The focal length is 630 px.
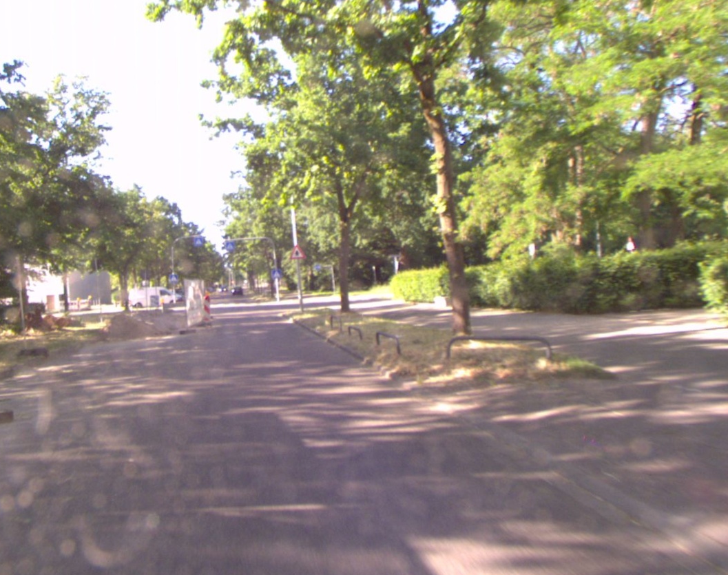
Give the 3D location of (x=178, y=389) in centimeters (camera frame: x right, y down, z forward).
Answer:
(-318, 172, 1014)

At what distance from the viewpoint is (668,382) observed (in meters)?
8.96

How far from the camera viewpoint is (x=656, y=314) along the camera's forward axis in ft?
56.5

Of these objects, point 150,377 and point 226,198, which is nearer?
point 150,377

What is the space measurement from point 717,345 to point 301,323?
1522 centimetres

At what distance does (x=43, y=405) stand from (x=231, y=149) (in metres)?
14.4

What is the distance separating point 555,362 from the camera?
10.9 metres

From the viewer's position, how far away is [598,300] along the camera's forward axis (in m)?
17.0

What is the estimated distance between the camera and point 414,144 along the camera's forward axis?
2176cm

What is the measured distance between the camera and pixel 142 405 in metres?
8.84

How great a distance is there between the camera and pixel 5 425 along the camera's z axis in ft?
24.0

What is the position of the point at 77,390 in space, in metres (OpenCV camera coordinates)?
(-5.24, 1.86, 10.57)

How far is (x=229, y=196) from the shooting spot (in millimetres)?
77607

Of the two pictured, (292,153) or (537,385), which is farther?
(292,153)

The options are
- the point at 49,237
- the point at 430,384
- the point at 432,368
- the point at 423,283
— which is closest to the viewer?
the point at 430,384

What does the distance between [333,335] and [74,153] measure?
12.8 m

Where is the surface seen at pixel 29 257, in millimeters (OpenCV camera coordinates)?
(-11297, -1040, 19335)

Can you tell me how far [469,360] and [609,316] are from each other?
326 inches

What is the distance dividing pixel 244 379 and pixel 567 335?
7.45m

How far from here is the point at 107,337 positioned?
2065 cm

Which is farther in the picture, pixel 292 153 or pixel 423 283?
pixel 423 283

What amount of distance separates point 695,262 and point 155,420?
13930 mm

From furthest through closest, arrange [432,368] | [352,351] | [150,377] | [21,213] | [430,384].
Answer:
1. [21,213]
2. [352,351]
3. [150,377]
4. [432,368]
5. [430,384]
